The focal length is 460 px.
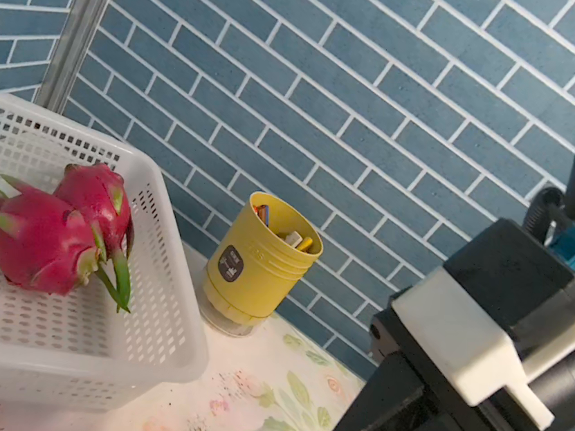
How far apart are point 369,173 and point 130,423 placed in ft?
1.455

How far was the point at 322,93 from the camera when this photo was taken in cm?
66.4

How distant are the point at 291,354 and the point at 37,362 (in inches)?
16.96

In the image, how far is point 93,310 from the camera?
0.488 meters

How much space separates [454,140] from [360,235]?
0.597 ft

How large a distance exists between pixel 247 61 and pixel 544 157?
41.4 centimetres

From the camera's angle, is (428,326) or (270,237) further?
(270,237)

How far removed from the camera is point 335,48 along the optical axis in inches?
25.28

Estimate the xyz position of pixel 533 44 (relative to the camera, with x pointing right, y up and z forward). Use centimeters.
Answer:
(29.5, 19.6, 60.8)

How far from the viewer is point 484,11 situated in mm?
603

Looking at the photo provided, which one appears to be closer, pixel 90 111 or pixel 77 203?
pixel 77 203

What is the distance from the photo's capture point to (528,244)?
0.511 feet

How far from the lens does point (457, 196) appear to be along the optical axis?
686 mm

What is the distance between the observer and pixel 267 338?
0.673m

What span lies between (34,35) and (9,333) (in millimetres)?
407

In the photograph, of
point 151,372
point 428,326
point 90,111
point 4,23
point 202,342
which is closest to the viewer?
point 428,326

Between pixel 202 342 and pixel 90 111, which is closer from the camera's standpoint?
pixel 202 342

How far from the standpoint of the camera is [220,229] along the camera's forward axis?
2.477 ft

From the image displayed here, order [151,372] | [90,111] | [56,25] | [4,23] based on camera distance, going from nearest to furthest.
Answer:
1. [151,372]
2. [4,23]
3. [56,25]
4. [90,111]

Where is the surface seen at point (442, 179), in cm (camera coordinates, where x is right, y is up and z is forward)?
(21.0, 4.7, 68.0)

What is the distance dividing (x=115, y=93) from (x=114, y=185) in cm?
25.2

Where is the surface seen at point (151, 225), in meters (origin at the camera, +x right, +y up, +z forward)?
(-0.164, -0.011, 0.533)

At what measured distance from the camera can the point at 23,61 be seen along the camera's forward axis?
0.620m
